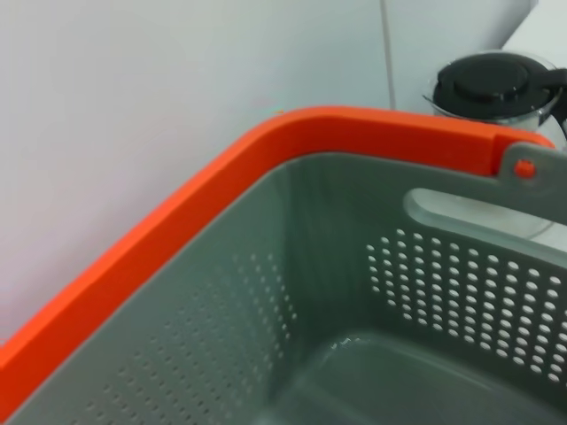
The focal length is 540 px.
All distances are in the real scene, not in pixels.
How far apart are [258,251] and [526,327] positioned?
0.507 ft

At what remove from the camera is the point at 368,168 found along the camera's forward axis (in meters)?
0.285

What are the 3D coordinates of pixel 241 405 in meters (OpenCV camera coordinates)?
(-0.024, 0.124, 0.353)

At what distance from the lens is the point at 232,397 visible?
0.342m

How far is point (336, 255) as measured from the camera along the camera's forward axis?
0.340 metres

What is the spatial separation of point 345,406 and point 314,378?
3.0cm

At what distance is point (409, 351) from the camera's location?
383 mm

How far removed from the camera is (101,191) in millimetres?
259

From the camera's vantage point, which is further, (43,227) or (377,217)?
(377,217)

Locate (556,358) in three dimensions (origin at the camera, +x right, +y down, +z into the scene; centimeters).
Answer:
(15.5, 7.9, 30.3)

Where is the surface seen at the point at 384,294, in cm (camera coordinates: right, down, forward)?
(7.0, 5.2, 35.6)

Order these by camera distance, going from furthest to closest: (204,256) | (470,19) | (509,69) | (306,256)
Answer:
(470,19) > (509,69) > (306,256) > (204,256)

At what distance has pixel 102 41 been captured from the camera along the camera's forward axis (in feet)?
0.767

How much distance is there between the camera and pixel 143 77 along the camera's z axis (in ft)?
0.840

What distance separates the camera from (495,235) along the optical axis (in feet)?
0.914

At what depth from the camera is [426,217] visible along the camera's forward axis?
295mm

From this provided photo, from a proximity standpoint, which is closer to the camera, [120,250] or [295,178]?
[120,250]

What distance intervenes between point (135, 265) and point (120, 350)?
1.69 inches

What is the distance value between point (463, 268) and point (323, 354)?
139mm

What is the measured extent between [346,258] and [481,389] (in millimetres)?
125

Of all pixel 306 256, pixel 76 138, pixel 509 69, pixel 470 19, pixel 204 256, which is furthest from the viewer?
pixel 470 19

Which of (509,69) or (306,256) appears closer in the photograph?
(306,256)

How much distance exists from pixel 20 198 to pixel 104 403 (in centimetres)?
10.5
